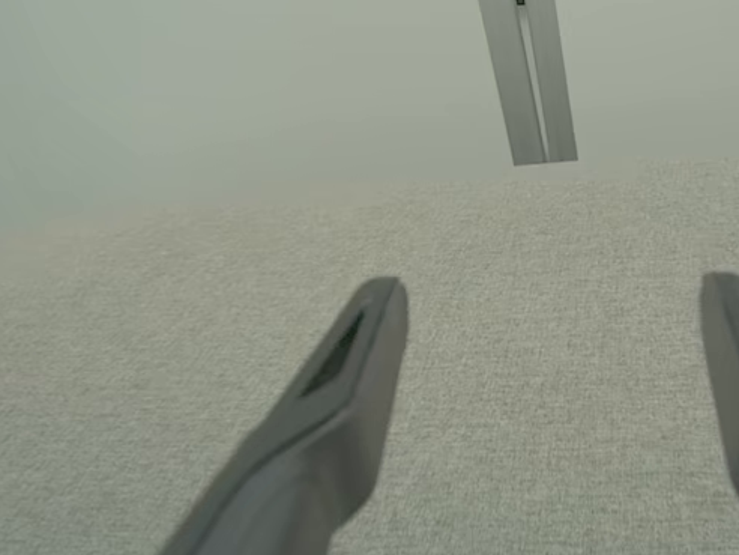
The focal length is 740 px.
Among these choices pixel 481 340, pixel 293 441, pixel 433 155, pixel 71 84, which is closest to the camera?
pixel 293 441

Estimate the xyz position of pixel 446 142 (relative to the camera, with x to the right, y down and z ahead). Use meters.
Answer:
(0.092, -0.159, 0.873)

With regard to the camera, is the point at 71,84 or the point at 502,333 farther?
the point at 71,84

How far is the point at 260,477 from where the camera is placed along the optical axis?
80 mm

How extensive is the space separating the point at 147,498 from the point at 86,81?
811 millimetres

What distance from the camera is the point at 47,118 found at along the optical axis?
106.7 cm

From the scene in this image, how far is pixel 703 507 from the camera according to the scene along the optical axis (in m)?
0.23

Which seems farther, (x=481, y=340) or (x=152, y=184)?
(x=152, y=184)

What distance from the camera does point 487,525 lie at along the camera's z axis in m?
0.26

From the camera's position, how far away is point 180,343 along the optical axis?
416mm

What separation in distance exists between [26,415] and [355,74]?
573mm

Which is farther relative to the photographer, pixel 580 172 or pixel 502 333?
pixel 580 172

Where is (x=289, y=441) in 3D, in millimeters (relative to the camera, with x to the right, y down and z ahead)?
(-8, 17, 84)

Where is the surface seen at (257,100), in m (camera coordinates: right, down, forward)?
(-0.131, -0.215, 0.936)

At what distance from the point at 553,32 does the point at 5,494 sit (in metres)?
0.63

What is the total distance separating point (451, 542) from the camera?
0.837 ft

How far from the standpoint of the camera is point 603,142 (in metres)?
0.80

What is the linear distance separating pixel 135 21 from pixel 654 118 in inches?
24.35

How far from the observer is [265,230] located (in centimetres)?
52.4

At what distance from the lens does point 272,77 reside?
0.91 meters

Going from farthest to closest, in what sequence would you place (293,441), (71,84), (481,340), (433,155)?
(71,84), (433,155), (481,340), (293,441)

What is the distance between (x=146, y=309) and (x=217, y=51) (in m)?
0.54

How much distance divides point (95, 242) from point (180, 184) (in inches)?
17.86
